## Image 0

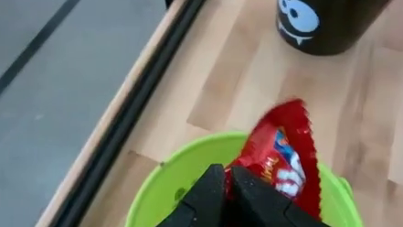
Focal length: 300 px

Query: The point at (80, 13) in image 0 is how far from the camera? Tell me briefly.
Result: Looks like 162cm.
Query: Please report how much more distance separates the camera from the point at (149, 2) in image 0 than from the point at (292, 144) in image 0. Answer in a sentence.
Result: It's 151cm farther away.
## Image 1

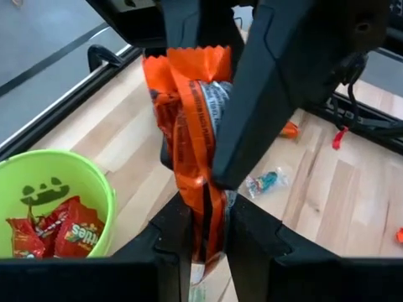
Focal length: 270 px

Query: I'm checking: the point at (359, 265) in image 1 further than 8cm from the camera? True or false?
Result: False
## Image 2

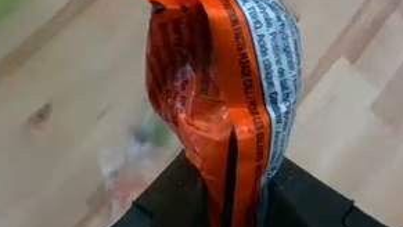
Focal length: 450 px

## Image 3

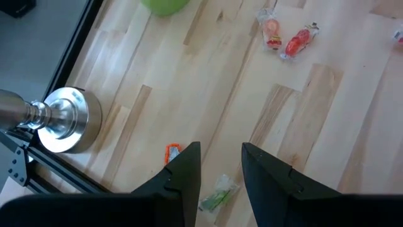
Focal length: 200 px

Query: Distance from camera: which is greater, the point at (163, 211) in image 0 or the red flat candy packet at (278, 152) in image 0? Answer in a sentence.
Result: The point at (163, 211) in image 0 is further.
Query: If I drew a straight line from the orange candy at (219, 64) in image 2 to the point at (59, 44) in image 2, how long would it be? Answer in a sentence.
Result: My estimate is 25cm.
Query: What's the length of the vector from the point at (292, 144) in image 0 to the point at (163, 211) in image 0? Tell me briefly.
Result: Looks like 15cm.
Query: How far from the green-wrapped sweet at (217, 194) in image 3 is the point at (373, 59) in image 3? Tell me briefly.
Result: 30cm
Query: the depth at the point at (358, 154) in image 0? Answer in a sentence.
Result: Its depth is about 31cm.
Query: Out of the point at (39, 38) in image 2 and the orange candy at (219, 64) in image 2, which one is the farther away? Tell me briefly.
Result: Looks like the point at (39, 38) in image 2.
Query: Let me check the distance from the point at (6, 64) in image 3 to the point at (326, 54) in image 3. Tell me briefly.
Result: Close to 252cm.
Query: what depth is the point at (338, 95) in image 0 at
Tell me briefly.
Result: Around 35cm.
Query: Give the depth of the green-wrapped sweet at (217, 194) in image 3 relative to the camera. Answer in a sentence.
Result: The camera is 31cm from the green-wrapped sweet at (217, 194) in image 3.
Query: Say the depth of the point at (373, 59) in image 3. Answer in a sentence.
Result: Its depth is about 28cm.
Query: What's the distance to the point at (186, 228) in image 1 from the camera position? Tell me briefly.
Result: Somewhere near 7cm.
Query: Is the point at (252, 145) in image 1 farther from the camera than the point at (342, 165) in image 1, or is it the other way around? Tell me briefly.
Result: The point at (342, 165) in image 1, by depth.
